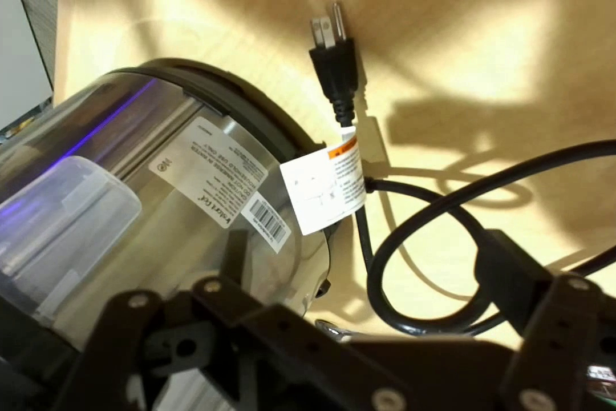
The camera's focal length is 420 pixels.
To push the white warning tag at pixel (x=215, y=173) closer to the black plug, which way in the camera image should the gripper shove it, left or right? right
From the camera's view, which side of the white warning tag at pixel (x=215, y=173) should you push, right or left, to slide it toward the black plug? left
